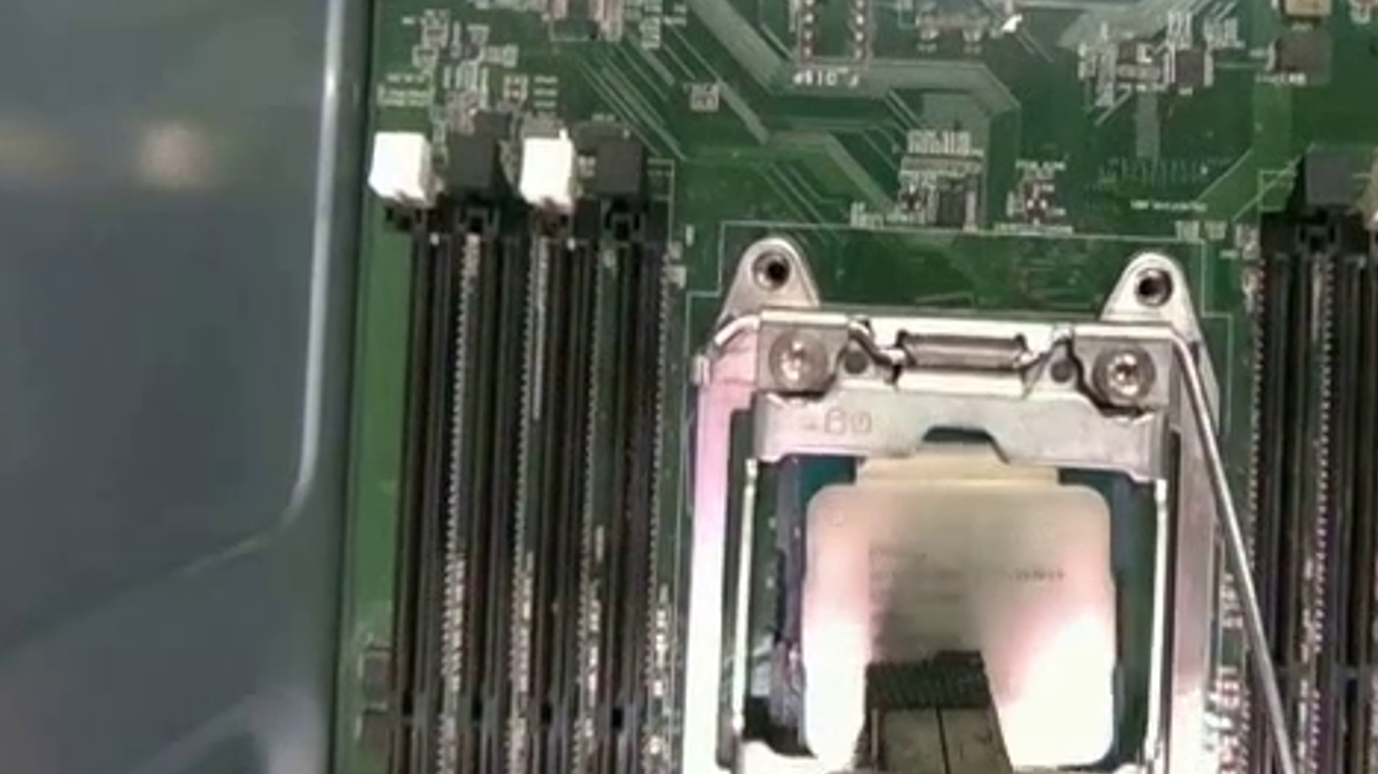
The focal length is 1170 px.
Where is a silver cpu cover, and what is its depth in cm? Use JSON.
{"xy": [958, 545], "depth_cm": 16.3}
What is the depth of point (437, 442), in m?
0.17
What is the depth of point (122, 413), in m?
0.13
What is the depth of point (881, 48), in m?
0.17
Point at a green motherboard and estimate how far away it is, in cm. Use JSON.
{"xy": [931, 39], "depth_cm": 17.4}
